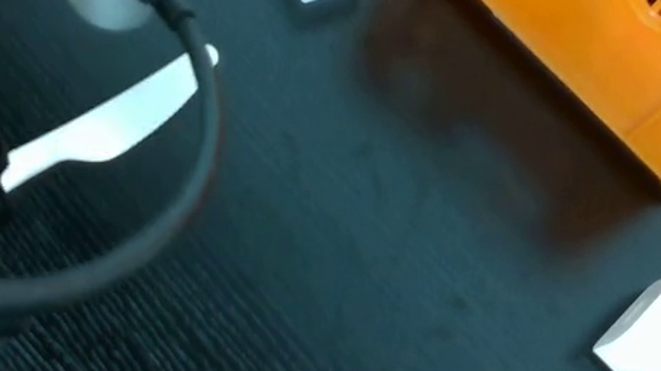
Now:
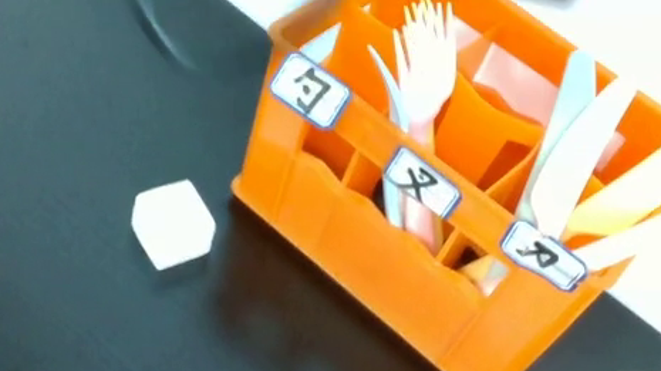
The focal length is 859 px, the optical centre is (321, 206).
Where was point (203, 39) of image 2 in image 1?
out of view
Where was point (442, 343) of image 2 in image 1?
[636, 113]
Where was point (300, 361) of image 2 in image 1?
[460, 121]
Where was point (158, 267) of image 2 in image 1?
[303, 0]
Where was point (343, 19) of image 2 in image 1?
out of view
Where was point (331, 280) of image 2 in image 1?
[505, 29]
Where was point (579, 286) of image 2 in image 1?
out of view
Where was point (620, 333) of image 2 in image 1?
out of view
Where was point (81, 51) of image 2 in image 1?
out of view
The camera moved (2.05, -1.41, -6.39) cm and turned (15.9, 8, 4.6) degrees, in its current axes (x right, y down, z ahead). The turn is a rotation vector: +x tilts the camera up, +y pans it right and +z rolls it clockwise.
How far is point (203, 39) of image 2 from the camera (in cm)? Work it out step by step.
Match in image 1: out of view, so can't triangulate
Depth by eye ≈ 58.3 cm
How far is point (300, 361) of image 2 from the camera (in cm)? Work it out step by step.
Match in image 1: (460, 121)
Lens distortion: small
Corrected for the turn = (460, 121) rotated by (-15.9, -8, -4.6) degrees = (341, 355)
Shift in x = 341 - 300 = 41 px
Pixels from centre = 341 - 321 = 20 px
Depth = (focal length * move right - pixels from centre * move ahead) / shift = (859 * 2.05 - 20 * (-6.39)) / 41 = (1760.95 - (-127.8)) / 41 = 1888.75 / 41 = 46.1 cm
